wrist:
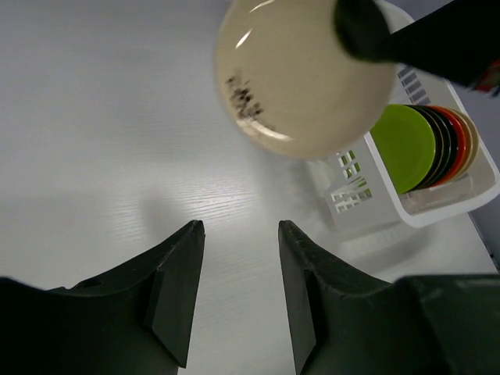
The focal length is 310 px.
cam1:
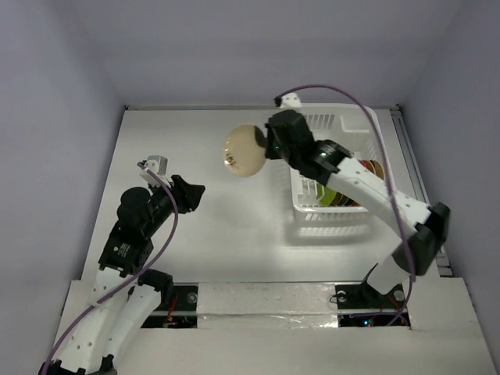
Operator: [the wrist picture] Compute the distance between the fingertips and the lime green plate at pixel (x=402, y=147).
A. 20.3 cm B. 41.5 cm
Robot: B
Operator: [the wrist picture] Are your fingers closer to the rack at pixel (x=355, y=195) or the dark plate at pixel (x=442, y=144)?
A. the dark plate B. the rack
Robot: B
